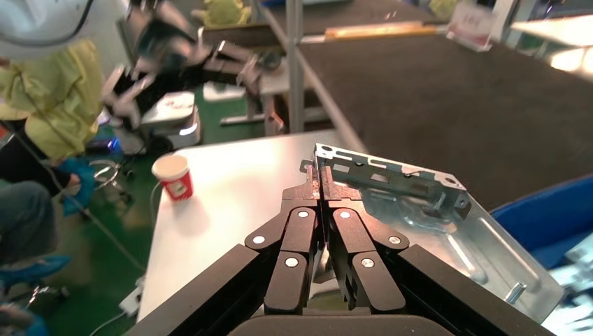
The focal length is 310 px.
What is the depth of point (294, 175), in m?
0.769
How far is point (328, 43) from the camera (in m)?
0.890
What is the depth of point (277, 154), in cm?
83.6
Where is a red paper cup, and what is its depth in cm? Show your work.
Position in the image: (169, 167)
Endpoints: (167, 155), (176, 200)
Apparent span = √((176 − 167)² + (200 − 155)²) = 46 px
Actual span ≈ 10.4 cm
Depth = focal length × actual span ÷ apparent span = 310 × 10.4 ÷ 46 = 70.1 cm
